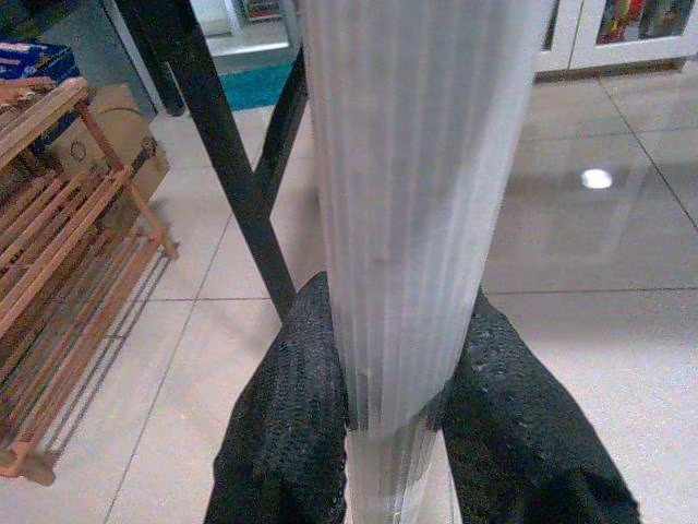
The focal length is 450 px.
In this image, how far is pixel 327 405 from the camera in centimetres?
6.4

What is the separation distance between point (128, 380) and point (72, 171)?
0.523 meters

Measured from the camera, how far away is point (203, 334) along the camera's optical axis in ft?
3.207

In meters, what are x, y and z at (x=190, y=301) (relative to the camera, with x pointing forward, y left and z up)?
(1.052, 0.383, -0.097)

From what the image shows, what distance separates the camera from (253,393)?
0.064 m

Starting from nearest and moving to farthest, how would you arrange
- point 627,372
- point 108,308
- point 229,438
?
1. point 229,438
2. point 627,372
3. point 108,308

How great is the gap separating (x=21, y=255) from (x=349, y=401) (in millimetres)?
1062

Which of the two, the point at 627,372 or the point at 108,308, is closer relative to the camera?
the point at 627,372

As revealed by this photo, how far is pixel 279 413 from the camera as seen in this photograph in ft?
0.197

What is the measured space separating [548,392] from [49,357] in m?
1.113

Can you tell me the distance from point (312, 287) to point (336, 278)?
21mm

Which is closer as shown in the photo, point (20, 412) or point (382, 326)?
point (382, 326)

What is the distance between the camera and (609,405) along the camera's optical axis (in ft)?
2.458

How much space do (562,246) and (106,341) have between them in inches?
41.60

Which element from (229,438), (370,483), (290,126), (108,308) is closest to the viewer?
(229,438)

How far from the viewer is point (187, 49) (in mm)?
377

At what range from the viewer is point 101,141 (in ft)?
3.037

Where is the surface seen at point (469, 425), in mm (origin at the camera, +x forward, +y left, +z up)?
(68, -18, -25)

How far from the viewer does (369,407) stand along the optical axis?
74 millimetres

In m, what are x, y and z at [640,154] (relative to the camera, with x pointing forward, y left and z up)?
(1.119, -0.735, 0.271)

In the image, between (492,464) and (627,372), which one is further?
(627,372)

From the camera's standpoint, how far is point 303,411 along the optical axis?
0.200 ft

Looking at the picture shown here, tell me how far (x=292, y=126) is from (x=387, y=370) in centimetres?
59.7
